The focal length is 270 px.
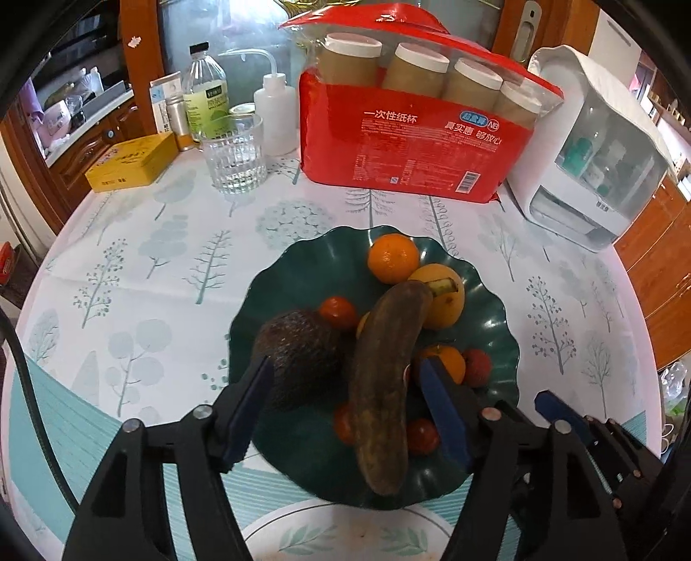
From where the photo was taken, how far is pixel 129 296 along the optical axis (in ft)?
0.720

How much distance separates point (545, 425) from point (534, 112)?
0.345m

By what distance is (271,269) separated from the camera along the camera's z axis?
0.729 feet

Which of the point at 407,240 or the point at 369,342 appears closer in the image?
the point at 369,342

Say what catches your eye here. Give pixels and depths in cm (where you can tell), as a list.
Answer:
- dark green scalloped plate (497, 328): 21.6 cm
- ribbed glass (236, 156)
- dark avocado (298, 354): 15.5 cm
- browned banana (385, 380): 13.9 cm
- white appliance (596, 173)
- yellow citrus (445, 302): 19.3 cm

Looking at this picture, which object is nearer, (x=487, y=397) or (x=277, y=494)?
(x=277, y=494)

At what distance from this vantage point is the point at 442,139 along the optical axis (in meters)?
0.249

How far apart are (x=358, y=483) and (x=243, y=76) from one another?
1.720 feet

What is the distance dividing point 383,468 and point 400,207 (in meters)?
0.287

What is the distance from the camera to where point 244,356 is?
181 mm

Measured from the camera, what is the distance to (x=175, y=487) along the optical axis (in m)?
0.138

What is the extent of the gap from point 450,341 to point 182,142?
0.514m

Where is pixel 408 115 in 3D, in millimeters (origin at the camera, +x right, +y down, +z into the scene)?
(66, -180, 221)

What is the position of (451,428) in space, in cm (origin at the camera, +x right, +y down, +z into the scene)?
(3.7, 4.6, 7.7)

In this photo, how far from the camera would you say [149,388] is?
17.8 cm

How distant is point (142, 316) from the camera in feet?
0.690

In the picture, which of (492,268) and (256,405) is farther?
(492,268)

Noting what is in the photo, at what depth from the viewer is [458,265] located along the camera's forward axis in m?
0.244
